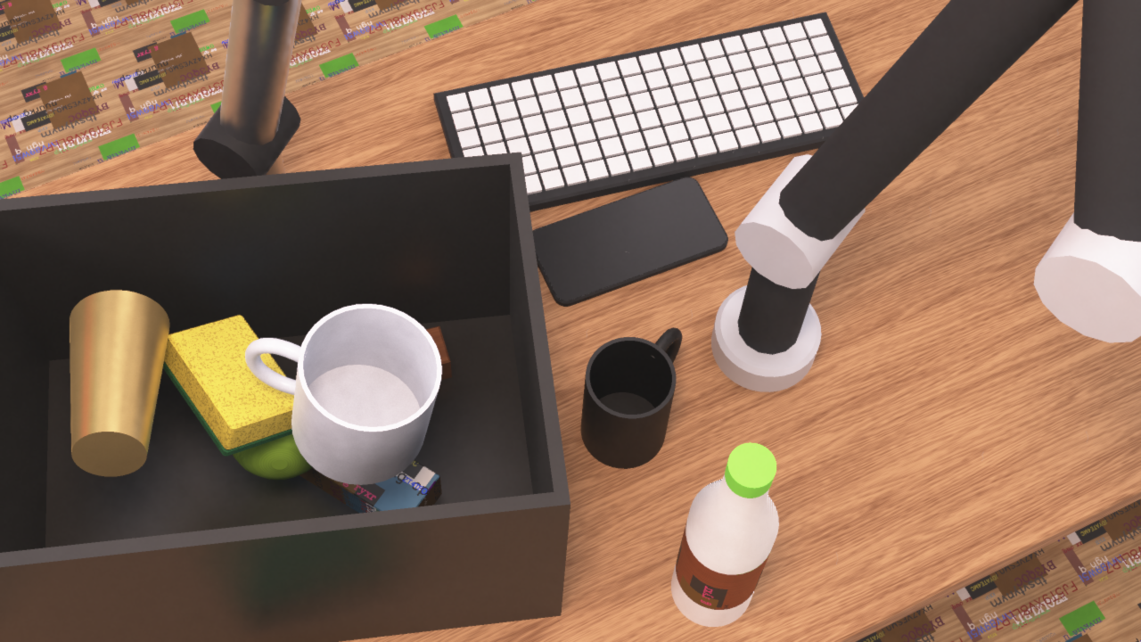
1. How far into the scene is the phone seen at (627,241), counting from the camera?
around 132.9 centimetres
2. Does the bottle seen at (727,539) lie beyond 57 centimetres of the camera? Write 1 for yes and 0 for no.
1
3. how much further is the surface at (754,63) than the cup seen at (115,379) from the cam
around 37.7 centimetres
